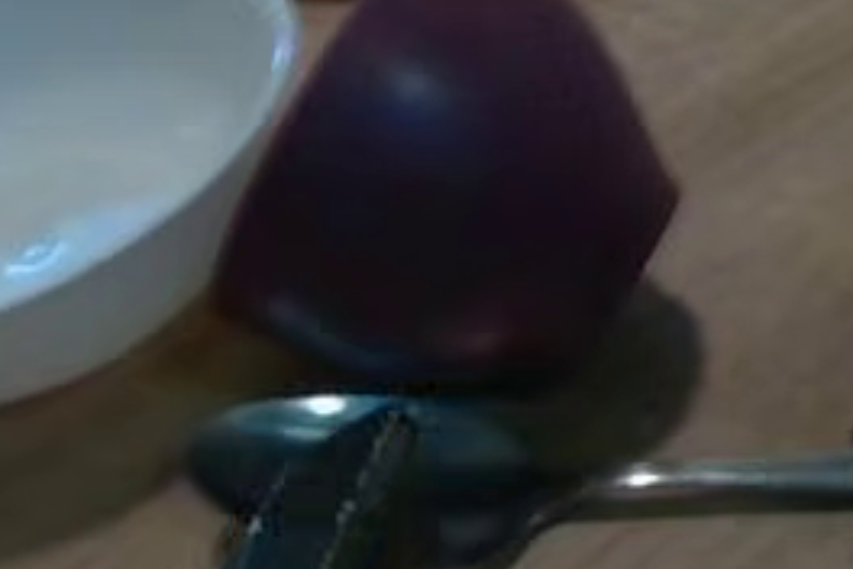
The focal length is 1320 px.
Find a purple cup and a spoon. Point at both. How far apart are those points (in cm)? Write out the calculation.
Purple cup: at (460, 198), depth ≈ 22.9 cm
Spoon: at (483, 489), depth ≈ 23.8 cm
Offset in the image plane ≈ 5.2 cm
Depth offset = 23.8 − 22.9 = 0.9 cm
Total distance = √(offset in the image plane² + depth offset²) = √(5.2² + 0.9²) = 5.3 cm
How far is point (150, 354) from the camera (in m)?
0.289
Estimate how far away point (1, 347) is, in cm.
24.7
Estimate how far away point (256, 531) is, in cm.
8.5
